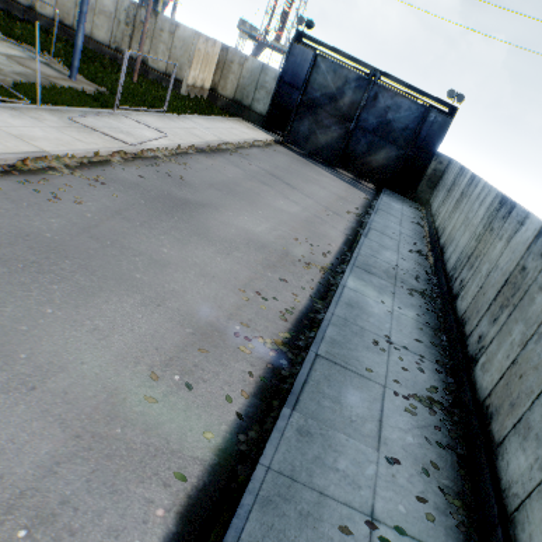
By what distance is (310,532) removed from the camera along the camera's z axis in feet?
14.6

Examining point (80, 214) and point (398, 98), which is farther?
point (398, 98)

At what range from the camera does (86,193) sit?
10.9 m

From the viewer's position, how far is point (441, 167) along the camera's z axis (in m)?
28.6

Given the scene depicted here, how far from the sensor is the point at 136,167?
14010 mm

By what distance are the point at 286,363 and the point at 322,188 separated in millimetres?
16028

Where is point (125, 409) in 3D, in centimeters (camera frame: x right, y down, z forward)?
(-171, 168, 546)

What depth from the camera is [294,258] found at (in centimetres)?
1220

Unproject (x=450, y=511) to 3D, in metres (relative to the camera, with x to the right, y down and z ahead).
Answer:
(2.33, 3.12, 5.30)

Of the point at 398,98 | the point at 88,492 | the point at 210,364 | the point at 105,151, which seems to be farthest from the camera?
the point at 398,98

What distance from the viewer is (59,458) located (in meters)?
4.60

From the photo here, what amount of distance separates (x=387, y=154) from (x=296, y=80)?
24.4ft

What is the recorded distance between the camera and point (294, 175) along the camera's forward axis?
73.4ft

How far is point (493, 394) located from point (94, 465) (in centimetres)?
579

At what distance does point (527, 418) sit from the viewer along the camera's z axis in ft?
17.9

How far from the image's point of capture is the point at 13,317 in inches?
248

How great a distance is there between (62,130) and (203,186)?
4026mm

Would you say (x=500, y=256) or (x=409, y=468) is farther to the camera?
(x=500, y=256)

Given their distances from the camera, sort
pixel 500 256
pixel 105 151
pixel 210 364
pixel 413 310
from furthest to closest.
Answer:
pixel 105 151 → pixel 413 310 → pixel 500 256 → pixel 210 364

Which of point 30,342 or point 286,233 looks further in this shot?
point 286,233

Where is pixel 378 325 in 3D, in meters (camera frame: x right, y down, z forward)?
(2.46, 1.24, 9.78)

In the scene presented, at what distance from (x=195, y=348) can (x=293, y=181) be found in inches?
596

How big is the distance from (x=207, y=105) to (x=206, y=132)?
28.9 feet
